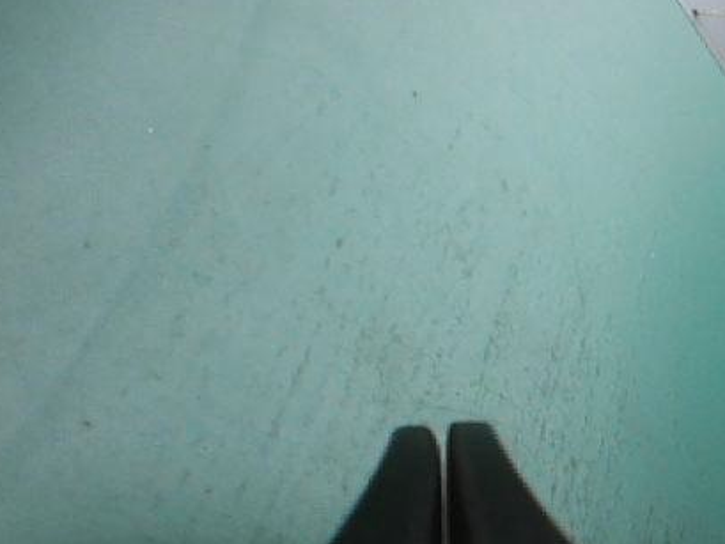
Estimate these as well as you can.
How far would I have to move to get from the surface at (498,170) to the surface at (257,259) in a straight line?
150 millimetres
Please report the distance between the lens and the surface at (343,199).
334 millimetres
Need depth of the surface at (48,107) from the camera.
262 millimetres
